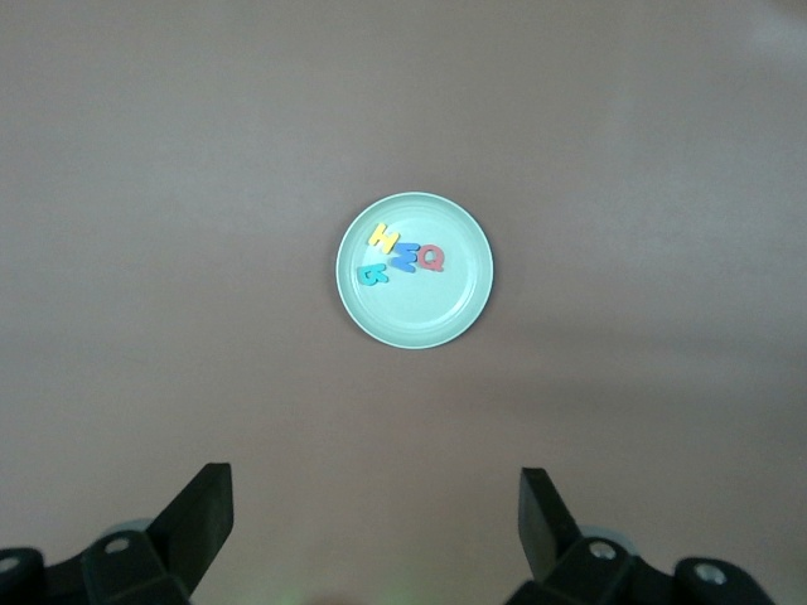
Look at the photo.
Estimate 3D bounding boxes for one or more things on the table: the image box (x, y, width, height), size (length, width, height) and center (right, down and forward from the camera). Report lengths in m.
- turquoise plate: [335, 193, 158, 156]; [0.195, 0.195, 0.021]; [0.014, -0.042, 0.639] m

